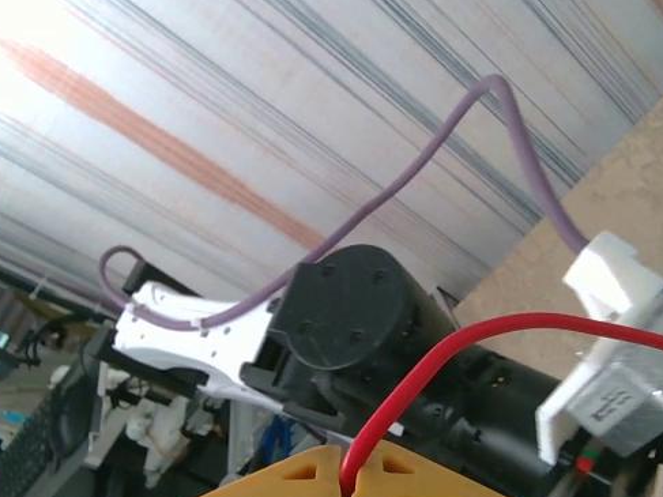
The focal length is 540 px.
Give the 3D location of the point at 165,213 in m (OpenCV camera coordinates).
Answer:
(-0.221, -0.047, 0.723)

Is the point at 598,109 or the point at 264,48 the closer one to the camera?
the point at 264,48

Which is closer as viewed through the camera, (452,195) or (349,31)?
(349,31)

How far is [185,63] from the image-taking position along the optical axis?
636 millimetres

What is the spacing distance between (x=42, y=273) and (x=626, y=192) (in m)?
0.753

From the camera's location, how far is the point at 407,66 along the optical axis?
66.8 centimetres

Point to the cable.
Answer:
(459,346)

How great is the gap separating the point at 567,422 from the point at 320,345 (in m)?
0.098

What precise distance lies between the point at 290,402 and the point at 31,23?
1.748 feet

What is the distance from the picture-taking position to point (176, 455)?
4.713 ft

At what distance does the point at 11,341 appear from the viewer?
2.362 feet

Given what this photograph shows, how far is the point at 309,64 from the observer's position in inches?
25.74

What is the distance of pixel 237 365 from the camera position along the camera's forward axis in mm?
351

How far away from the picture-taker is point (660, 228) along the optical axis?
0.559 meters

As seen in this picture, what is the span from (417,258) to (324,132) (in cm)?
23.7

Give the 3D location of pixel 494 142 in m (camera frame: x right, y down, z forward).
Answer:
(0.222, -0.144, 0.730)

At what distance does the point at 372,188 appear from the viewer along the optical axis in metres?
0.740

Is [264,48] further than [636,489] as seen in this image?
Yes
